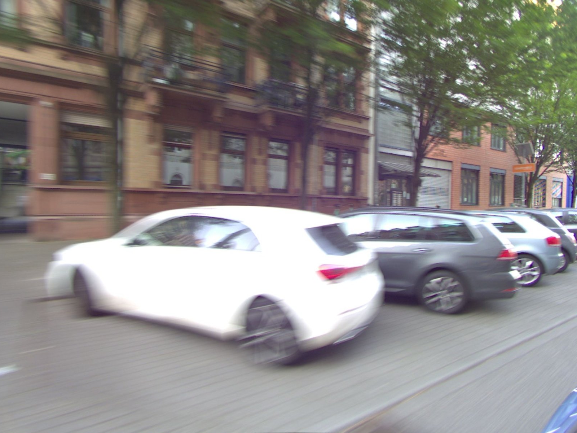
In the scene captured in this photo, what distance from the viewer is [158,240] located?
4209 millimetres

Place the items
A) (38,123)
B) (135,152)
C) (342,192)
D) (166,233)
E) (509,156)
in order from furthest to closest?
(509,156) → (342,192) → (135,152) → (38,123) → (166,233)

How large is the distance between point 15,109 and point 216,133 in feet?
19.4

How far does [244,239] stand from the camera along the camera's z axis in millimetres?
3730

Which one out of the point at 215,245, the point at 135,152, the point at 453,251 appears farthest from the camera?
the point at 135,152

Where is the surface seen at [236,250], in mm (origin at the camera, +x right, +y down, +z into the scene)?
(-523, 333, 3615)

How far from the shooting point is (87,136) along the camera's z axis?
35.4 feet

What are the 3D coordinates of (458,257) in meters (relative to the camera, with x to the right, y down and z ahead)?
(2.39, 0.55, 4.97)

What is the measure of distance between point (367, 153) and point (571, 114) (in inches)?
369

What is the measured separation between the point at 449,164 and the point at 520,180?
9472 millimetres

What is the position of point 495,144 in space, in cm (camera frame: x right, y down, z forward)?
(1548, -521, 2634)

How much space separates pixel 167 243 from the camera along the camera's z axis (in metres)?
4.08

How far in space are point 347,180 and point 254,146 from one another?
6265mm

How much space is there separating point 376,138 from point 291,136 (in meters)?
5.09

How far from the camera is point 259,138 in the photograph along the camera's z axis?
44.4ft

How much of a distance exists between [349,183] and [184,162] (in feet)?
26.5

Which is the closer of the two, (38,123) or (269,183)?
(38,123)

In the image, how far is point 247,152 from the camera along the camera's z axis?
13458 mm

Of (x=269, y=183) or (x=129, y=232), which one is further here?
(x=269, y=183)

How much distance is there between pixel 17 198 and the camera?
12.2 metres

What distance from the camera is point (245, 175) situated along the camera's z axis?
1354 centimetres

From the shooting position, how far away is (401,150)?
18865 millimetres

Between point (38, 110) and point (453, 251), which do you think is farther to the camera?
point (38, 110)
